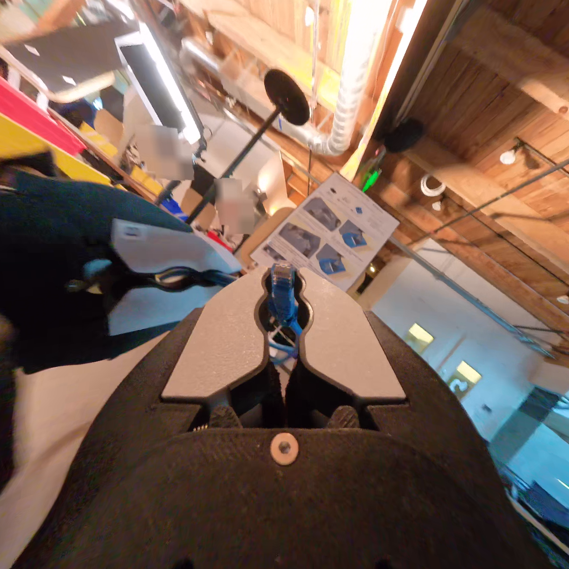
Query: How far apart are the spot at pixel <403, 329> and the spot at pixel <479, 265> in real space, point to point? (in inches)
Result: 66.5 in.
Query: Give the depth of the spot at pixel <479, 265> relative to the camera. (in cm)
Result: 403.3 cm.
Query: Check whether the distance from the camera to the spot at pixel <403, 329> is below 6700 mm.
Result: Yes.
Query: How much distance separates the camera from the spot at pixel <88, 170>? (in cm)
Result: 41.5 cm.
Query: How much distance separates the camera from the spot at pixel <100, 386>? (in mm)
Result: 203 mm.
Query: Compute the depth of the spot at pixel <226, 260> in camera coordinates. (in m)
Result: 0.168 m.
